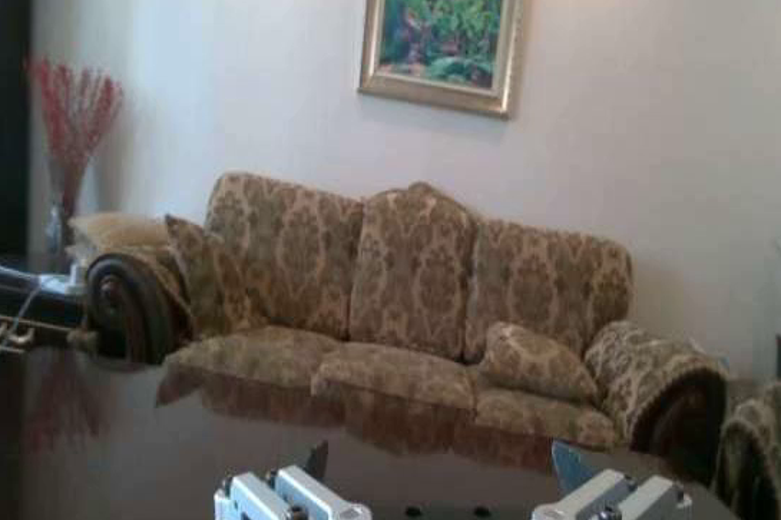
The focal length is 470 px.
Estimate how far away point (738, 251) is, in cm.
242.6
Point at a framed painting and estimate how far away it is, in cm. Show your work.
Location: (442, 25)
Edge pixels: (365, 20), (521, 34)
Apparent size = sqrt((521 - 365)^2 + (34 - 20)^2) = 157 px
Physical size: about 81.1 cm
Distance from the camera = focal length * physical size / apparent size = 470 * 81.1 / 157 = 242.8 cm
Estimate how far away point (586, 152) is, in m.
2.445
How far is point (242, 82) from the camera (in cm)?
251.7
